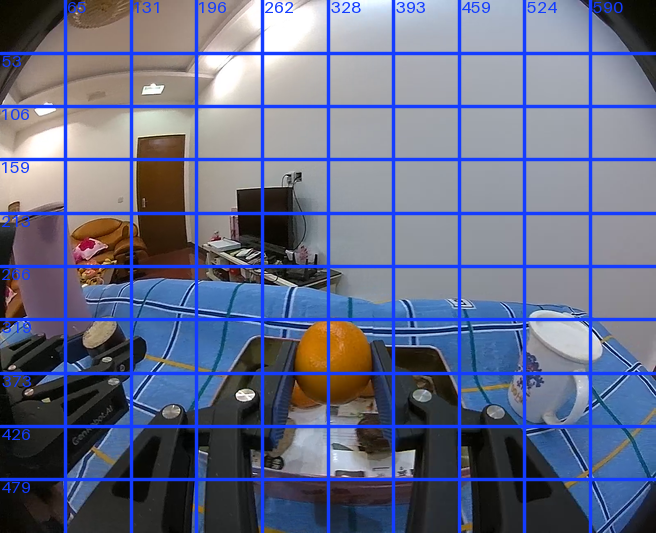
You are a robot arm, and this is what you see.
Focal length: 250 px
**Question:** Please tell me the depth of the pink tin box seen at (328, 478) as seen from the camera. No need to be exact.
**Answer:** 0.1 m.

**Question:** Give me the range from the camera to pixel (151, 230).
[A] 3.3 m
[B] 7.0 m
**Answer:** A

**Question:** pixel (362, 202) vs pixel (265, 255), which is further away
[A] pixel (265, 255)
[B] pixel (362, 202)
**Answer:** A

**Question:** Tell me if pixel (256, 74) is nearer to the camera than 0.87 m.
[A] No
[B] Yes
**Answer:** A

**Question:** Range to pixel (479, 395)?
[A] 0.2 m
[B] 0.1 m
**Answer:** A

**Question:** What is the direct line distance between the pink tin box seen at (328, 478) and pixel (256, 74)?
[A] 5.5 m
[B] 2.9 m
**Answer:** B

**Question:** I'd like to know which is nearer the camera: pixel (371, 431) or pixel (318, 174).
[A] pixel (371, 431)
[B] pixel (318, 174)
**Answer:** A

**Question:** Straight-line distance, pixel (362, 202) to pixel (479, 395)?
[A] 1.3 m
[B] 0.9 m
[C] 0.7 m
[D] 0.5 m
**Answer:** A

